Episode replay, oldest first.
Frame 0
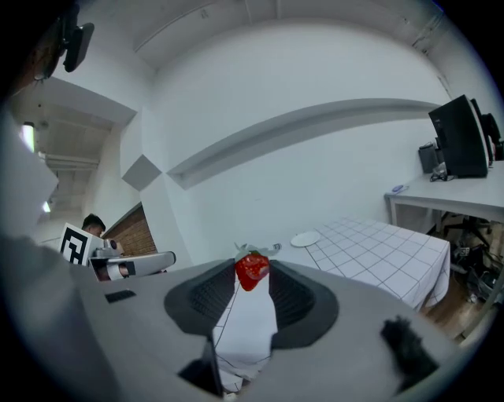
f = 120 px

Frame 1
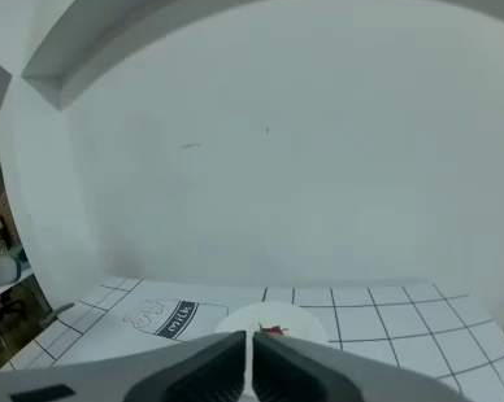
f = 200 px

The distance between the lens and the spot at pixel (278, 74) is 34.9 cm.
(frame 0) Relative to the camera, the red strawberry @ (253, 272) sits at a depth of 10.1 cm.
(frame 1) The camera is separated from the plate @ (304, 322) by 23.2 cm.
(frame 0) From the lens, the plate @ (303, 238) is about 57.8 cm away.
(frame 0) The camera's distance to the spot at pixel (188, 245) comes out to 77.9 cm.
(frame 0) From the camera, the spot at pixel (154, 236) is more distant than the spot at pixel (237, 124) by 17.5 cm.
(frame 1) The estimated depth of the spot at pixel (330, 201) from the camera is 37.4 cm.
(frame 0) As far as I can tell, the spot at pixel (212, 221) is 89.9 cm from the camera.
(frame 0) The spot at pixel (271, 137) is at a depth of 76.9 cm.
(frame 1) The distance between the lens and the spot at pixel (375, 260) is 36.9 cm.
